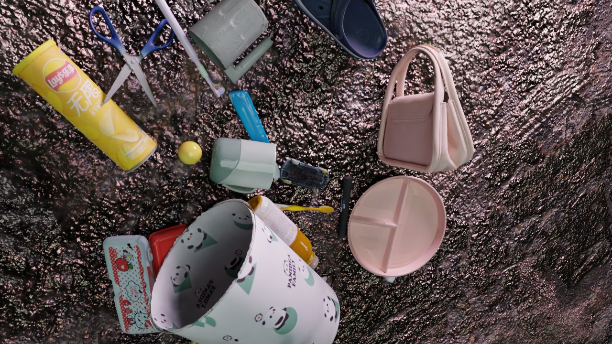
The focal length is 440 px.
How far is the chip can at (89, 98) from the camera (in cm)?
66.9
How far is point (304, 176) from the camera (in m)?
0.840
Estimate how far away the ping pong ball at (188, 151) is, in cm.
75.8
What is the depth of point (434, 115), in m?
0.783
